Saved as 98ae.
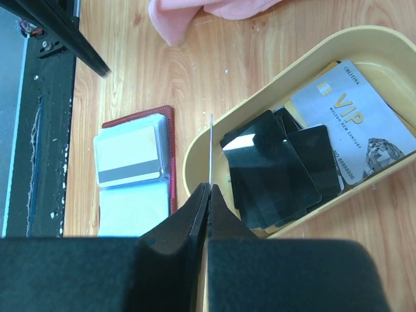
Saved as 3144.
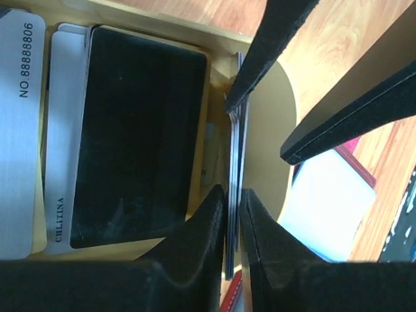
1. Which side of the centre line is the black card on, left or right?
left
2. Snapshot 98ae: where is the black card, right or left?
right
